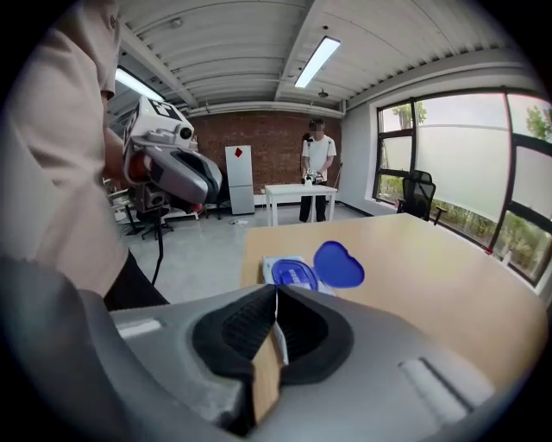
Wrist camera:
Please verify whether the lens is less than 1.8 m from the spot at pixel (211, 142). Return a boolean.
false
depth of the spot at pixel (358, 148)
295.5 cm
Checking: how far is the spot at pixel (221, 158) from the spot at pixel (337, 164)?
353.2 cm
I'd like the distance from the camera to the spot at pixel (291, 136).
329.6 cm
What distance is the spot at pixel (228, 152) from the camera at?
261.0 cm
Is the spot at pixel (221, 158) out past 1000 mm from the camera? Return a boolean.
true
